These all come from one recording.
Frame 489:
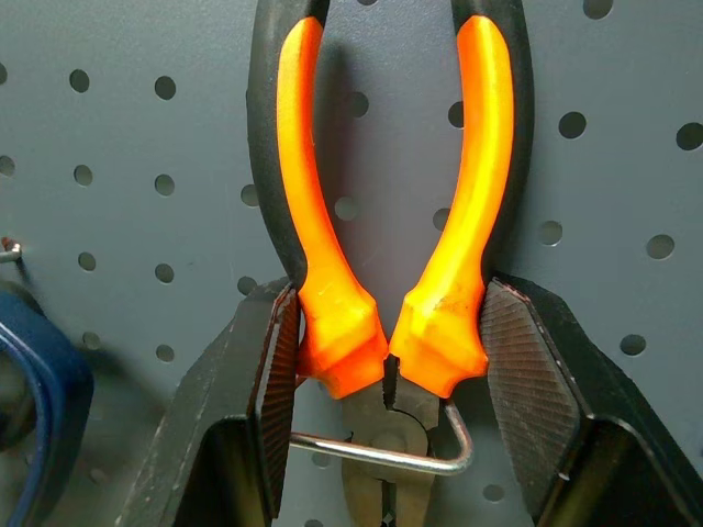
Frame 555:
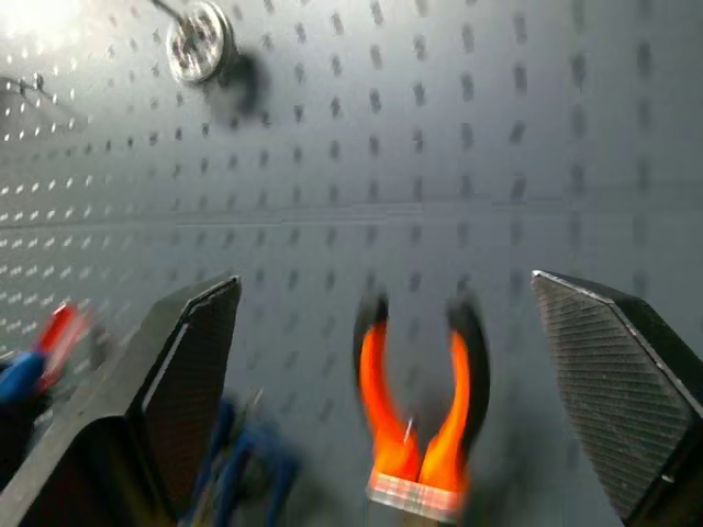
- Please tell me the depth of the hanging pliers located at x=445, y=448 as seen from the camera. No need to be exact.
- Roughly 0.17m from the viewpoint.
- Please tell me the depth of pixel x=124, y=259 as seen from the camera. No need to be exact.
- Its depth is about 0.32m.
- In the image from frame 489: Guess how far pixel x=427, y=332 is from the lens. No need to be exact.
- Maybe 0.09m.
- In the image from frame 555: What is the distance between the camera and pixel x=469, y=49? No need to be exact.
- That's 0.21m.
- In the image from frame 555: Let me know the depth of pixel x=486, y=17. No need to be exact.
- 0.21m, roughly.
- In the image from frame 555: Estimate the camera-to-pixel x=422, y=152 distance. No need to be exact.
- Roughly 0.22m from the viewpoint.
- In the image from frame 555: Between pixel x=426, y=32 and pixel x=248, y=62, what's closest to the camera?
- Pixel x=426, y=32, I think.
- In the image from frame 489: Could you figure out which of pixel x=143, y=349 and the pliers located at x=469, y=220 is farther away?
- Looks like pixel x=143, y=349.
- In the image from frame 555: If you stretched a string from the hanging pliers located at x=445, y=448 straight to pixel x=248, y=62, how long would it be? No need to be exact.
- 0.25m
